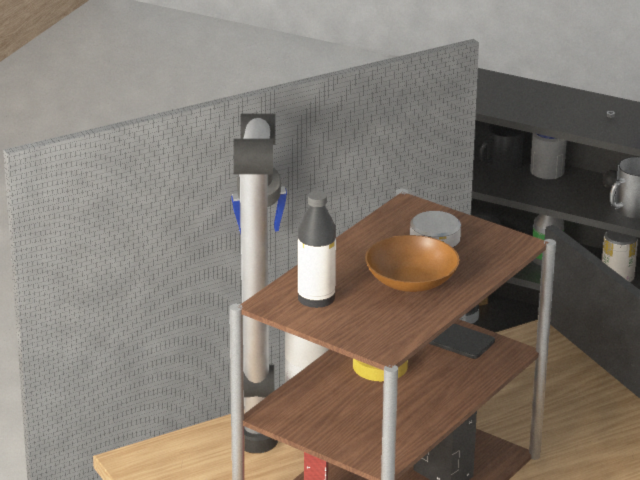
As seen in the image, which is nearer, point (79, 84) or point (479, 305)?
point (479, 305)

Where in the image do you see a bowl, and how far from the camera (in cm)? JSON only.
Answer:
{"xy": [412, 262], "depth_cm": 360.3}

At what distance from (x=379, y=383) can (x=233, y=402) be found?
0.273 metres

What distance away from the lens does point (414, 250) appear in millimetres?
3610

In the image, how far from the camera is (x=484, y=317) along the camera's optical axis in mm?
5082

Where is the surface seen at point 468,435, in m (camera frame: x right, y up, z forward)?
(0.257, -0.339, 3.767)

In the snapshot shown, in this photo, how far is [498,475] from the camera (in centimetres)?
383.4

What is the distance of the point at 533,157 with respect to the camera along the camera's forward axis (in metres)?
4.848

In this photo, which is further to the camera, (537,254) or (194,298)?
(194,298)

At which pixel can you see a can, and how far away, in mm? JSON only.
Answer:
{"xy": [437, 226], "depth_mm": 3651}

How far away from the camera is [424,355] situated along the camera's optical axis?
12.367 feet

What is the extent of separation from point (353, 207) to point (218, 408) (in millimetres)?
492

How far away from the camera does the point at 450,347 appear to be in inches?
148.73

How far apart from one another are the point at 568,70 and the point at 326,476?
3547mm

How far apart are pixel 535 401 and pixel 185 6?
3971mm

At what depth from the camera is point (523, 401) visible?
4.052m

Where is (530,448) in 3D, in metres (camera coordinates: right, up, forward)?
(0.376, -0.373, 3.885)

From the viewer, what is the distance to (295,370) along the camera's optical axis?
3.873 m

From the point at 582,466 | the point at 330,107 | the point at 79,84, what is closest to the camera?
the point at 582,466
